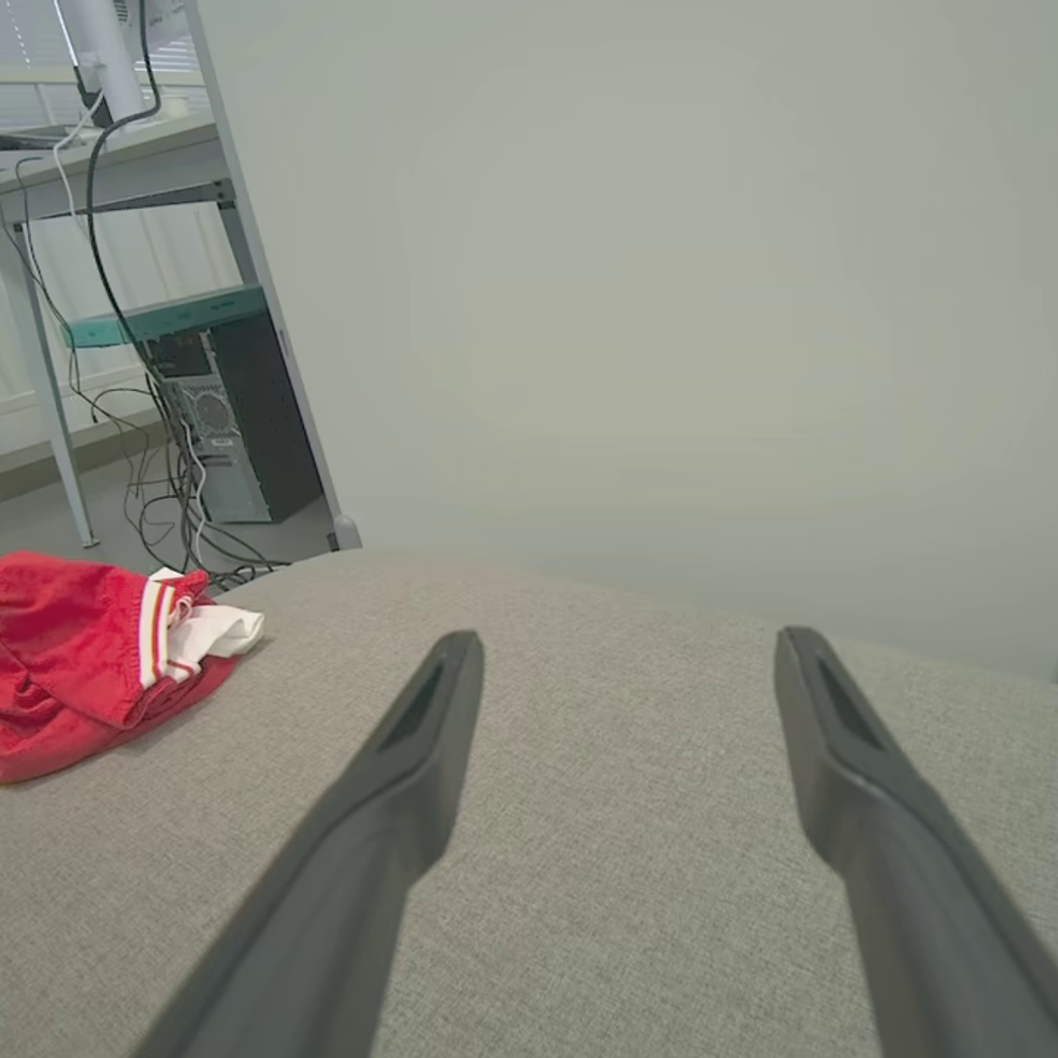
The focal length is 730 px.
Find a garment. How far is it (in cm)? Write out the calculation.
Location: (66, 660)
Edges: (47, 556), (104, 751)
Span in the image = sqrt((104 - 47)**2 + (751 - 556)**2) = 203 px
Actual span ~ 11.6 cm
Depth = focal length * actual span / span in the image = 730 * 11.6 / 203 = 41.7 cm
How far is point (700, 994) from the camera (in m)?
0.249
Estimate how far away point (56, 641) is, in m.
0.410
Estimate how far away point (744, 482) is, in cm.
73.8
